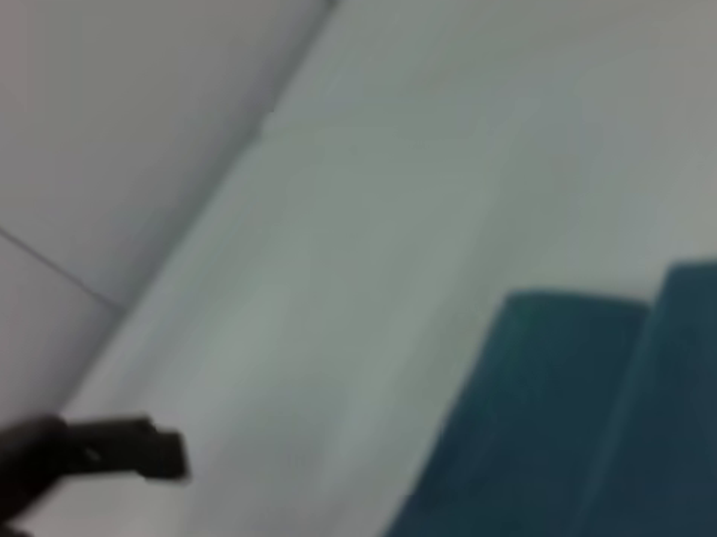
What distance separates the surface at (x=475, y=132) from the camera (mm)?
554 mm
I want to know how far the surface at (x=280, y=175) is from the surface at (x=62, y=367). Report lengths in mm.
295 mm
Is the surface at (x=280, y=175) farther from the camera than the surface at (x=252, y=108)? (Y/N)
N
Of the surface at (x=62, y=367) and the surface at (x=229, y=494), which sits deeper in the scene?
The surface at (x=62, y=367)
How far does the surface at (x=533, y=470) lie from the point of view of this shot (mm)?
327 mm
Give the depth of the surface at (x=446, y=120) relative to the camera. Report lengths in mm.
593 mm
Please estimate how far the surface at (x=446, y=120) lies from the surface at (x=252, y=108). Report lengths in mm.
396 mm
